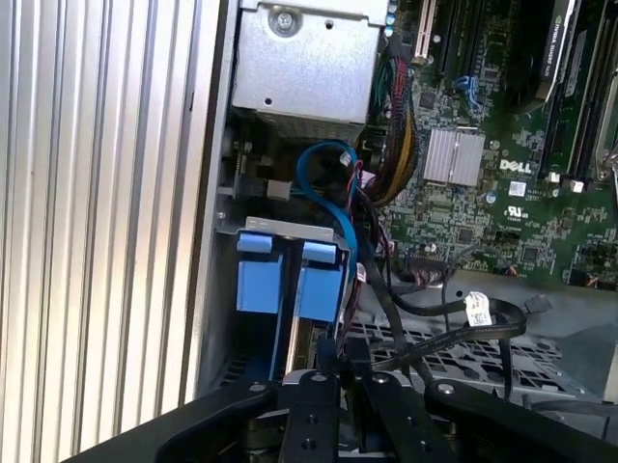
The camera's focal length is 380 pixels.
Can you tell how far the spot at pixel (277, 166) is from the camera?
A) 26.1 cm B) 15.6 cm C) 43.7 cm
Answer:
A
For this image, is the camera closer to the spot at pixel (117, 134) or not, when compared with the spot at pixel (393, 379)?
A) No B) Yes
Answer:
A
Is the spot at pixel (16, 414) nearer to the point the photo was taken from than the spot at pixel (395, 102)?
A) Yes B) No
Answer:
B
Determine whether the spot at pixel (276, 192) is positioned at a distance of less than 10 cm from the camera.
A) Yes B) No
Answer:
B
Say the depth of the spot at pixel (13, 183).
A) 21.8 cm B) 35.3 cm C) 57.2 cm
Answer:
B
